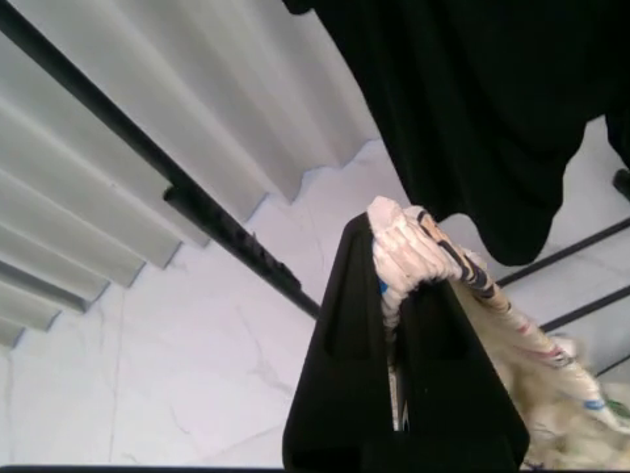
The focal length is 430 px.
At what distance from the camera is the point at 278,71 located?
1163mm

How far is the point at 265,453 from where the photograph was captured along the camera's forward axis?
1.018 metres

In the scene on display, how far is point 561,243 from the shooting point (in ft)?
3.191

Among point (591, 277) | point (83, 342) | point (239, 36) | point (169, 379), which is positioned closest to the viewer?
point (591, 277)

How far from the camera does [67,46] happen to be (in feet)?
3.173

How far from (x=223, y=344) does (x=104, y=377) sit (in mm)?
448

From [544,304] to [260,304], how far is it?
76.0cm

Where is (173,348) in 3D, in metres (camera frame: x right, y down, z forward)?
(-0.426, 0.343, 1.327)

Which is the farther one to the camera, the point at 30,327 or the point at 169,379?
the point at 30,327

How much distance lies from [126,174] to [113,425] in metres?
0.729

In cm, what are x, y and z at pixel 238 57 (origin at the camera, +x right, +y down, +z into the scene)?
(-19.7, -46.5, 112.5)

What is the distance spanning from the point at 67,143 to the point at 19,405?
37.66 inches

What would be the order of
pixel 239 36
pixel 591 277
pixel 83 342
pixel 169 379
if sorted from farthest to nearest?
pixel 83 342 → pixel 169 379 → pixel 239 36 → pixel 591 277

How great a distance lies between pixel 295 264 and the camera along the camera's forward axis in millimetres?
1308

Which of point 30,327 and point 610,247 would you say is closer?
point 610,247

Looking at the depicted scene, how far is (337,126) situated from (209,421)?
3.042ft

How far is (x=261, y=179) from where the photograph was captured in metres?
1.383

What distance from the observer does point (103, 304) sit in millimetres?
1575

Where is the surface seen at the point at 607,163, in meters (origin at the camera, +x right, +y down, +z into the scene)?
(0.737, -0.184, 1.028)

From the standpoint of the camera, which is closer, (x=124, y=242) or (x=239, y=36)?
(x=239, y=36)

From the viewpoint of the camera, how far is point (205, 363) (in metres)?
1.247

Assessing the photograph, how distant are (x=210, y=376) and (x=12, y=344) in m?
0.953

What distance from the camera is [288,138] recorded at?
1.377 metres
